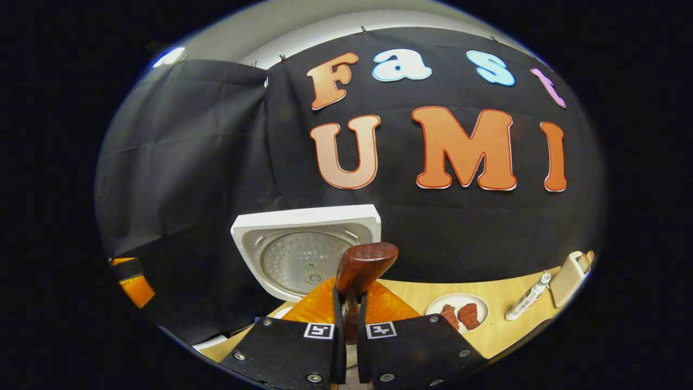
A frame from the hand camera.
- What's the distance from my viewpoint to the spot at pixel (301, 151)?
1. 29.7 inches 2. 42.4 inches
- 1
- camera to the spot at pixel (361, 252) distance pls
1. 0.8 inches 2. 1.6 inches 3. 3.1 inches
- 3
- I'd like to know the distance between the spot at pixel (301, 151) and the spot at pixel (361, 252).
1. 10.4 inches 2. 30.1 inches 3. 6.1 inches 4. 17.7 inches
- 2
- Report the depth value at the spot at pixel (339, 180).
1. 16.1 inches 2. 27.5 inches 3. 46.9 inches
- 2
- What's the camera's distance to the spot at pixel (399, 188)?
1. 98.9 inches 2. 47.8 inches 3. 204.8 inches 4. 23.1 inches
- 4
